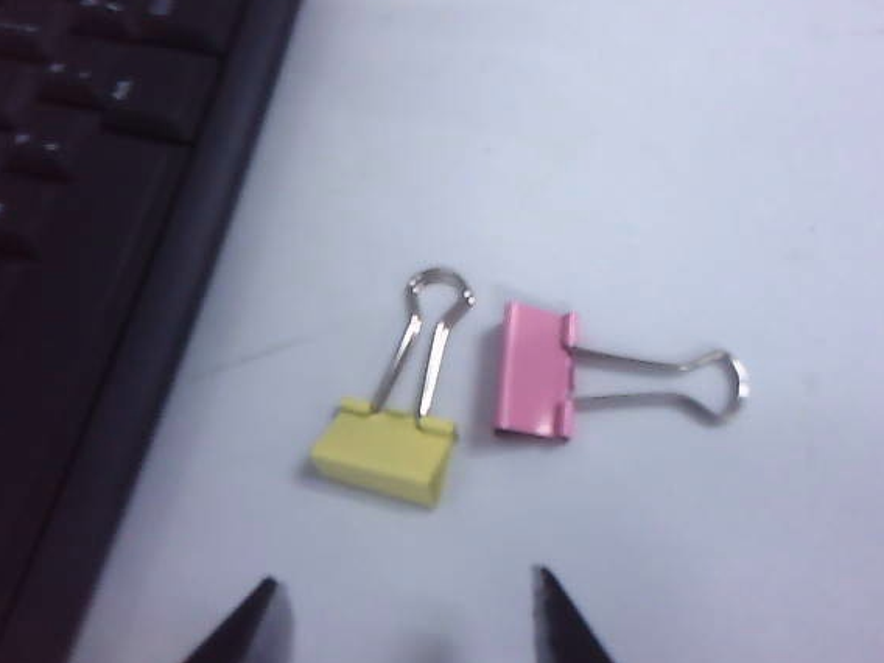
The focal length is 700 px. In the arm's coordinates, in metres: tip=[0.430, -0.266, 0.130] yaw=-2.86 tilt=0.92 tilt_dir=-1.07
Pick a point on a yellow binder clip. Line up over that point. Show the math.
Yellow binder clip: at (382, 452)
Going straight down, the gripper lands at: (484, 596)
Offset right in the image ≈ -0.020 m
Offset up in the image ≈ 0.025 m
Image right, in the arm's axes = (cos(yaw), sin(yaw)) = (cos(-2.86), sin(-2.86)) = (-0.961, -0.278)
Image up, in the arm's axes = (-sin(yaw), cos(yaw)) = (0.278, -0.961)
Move = offset right · image right + offset up · image up = -0.020 · (-0.961, -0.278) + 0.025 · (0.278, -0.961) = (0.026, -0.018) m
Goal = tip + move = (0.430, -0.266) + (0.026, -0.018) = (0.456, -0.284) m
Length of the move = √(0.026² + (-0.018)²) = 0.032 m
Lined up before the move (within 0.02 m)? 0.032 ≥ 0.02, so no
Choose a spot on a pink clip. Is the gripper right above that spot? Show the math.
Pink clip: at (534, 372)
Going straight down, the gripper lands at: (484, 596)
Offset right in the image ≈ 0.010 m
Offset up in the image ≈ 0.040 m
Image right, in the arm's axes = (cos(yaw), sin(yaw)) = (cos(-2.86), sin(-2.86)) = (-0.961, -0.278)
Image up, in the arm's axes = (-sin(yaw), cos(yaw)) = (0.278, -0.961)
Move = offset right · image right + offset up · image up = 0.010 · (-0.961, -0.278) + 0.040 · (0.278, -0.961) = (0.002, -0.041) m
Goal = tip + move = (0.430, -0.266) + (0.002, -0.041) = (0.432, -0.307) m
Length of the move = √(0.002² + (-0.041)²) = 0.041 m
Lined up (within 0.02 m)? 0.041 ≥ 0.02, so no
